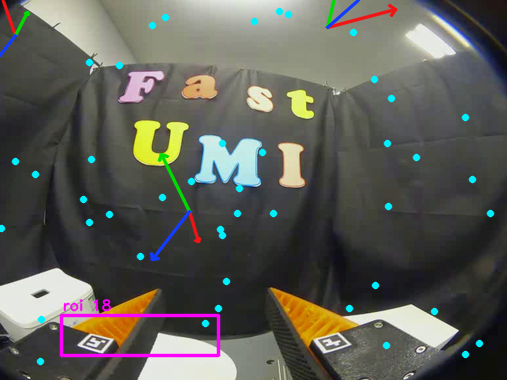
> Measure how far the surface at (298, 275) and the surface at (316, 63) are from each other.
83.1 inches
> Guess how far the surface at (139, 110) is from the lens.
43.1 inches
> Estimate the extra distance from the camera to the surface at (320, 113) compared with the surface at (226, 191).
7.3 inches
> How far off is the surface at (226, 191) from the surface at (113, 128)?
32.3 inches
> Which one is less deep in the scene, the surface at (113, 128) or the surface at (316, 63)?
The surface at (113, 128)
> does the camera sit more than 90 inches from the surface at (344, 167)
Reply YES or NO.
NO
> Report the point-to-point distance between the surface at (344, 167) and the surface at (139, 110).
51.4 inches
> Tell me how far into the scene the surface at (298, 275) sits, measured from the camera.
47.2 inches
